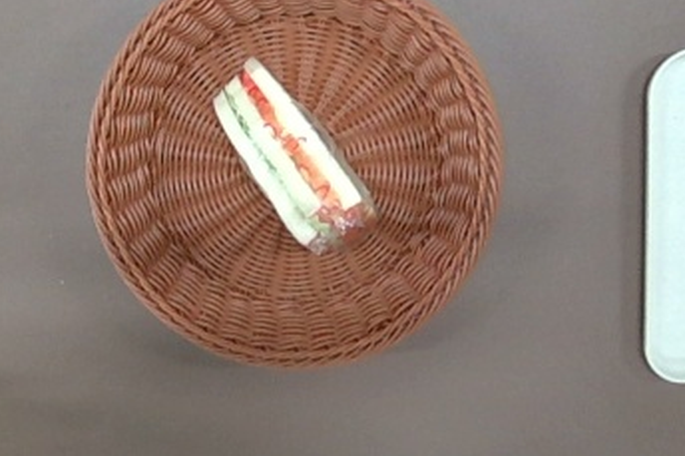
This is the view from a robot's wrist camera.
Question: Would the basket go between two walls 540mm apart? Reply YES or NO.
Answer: YES

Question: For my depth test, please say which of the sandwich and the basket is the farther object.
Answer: the basket

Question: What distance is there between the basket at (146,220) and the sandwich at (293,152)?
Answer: 145mm

